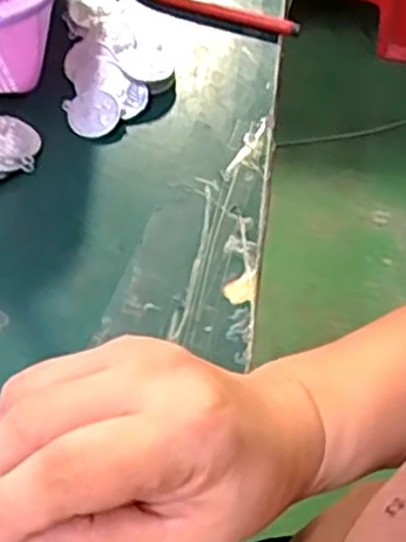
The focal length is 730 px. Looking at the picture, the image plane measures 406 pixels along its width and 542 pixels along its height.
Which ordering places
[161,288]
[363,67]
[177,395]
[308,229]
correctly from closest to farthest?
[177,395], [161,288], [308,229], [363,67]

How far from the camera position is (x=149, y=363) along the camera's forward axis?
22.2 centimetres

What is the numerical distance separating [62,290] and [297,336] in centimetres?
86.9

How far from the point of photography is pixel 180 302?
13.74 inches

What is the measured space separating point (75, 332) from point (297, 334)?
2.881 feet

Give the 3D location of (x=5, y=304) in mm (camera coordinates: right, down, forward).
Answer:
(-93, 16, 355)

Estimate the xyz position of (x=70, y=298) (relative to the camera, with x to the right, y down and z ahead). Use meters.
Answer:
(-0.063, 0.014, 0.355)

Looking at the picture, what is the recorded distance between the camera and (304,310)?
1.18 m

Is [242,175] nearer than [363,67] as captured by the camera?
Yes

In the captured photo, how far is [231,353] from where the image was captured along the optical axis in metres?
0.33

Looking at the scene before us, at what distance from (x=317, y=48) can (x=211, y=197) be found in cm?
129.1

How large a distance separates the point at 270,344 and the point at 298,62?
70.2 cm

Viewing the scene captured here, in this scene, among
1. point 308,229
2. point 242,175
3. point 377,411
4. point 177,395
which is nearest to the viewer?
point 177,395

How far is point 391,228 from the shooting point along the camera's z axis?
4.248ft

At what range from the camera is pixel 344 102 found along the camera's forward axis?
65.02 inches

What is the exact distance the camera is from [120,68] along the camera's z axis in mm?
424

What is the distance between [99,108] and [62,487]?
0.27 meters

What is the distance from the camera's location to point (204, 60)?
0.44 m

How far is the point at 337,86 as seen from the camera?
1628 mm

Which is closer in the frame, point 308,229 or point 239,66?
point 239,66

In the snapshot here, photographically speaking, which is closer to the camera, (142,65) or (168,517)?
(168,517)

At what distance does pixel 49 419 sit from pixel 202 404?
44 millimetres

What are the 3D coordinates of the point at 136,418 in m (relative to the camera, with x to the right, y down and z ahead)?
(-0.018, 0.041, 0.204)
